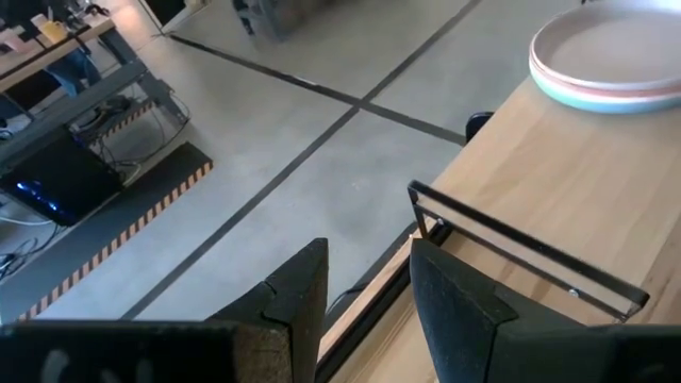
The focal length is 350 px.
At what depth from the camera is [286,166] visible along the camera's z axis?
213.0cm

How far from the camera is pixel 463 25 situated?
8.524ft

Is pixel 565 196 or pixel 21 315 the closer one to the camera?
pixel 565 196

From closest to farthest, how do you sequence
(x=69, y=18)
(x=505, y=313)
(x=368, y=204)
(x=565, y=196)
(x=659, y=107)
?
(x=505, y=313) < (x=565, y=196) < (x=659, y=107) < (x=368, y=204) < (x=69, y=18)

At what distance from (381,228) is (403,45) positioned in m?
1.690

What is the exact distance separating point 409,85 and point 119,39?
2091 mm

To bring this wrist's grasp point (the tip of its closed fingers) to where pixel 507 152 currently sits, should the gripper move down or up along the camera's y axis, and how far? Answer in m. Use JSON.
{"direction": "up", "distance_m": 0.065}

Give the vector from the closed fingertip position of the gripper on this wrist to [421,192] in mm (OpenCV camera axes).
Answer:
(70, -21, 241)

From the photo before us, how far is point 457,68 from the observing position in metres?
2.274

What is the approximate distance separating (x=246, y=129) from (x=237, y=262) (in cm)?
115.1

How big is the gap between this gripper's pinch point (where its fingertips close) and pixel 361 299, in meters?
0.385

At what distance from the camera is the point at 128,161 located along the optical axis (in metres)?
2.714

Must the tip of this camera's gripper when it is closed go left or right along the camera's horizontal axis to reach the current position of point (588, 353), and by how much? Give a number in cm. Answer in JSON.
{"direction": "right", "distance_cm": 1.9}

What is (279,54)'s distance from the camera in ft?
10.419

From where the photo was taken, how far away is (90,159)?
2358 millimetres

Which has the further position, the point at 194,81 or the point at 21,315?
the point at 194,81

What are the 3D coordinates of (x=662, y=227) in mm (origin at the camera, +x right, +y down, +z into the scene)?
(267, 27, 285)

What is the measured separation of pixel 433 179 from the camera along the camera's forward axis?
1.728m

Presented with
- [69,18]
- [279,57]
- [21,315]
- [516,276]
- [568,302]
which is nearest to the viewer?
[568,302]

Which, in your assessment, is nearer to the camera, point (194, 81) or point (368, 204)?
point (368, 204)

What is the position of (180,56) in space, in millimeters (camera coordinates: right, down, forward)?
(-1859, -1574, 3914)

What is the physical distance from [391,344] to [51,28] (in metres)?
2.854

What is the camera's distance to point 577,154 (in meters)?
0.353

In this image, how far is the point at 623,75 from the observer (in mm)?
398

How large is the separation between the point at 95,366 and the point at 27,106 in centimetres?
351.1

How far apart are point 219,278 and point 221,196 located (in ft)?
1.948

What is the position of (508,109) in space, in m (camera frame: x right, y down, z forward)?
(0.204, -0.105, 0.422)
